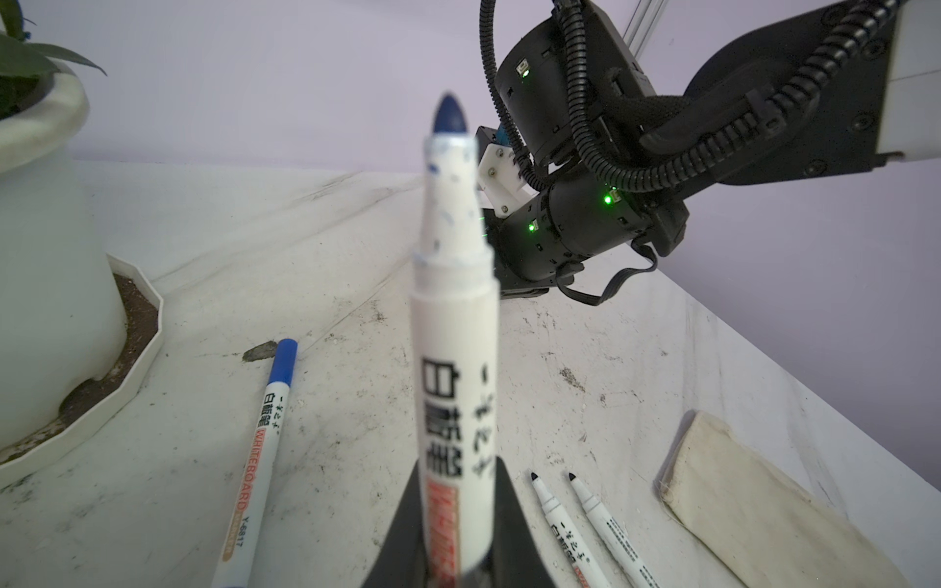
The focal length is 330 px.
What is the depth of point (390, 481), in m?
0.20
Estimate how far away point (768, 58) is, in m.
0.13
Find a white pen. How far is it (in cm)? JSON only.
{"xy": [606, 525], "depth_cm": 21.7}
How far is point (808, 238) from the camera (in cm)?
45.7
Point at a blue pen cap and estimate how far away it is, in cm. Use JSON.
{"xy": [285, 354], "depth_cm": 23.0}
